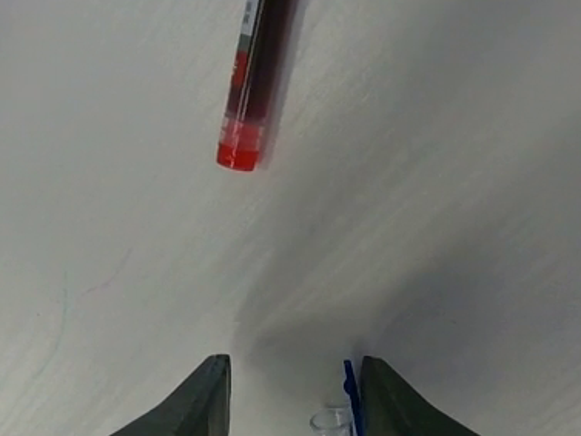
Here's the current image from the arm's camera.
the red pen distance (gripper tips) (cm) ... 7.5
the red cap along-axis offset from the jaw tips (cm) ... 3.0
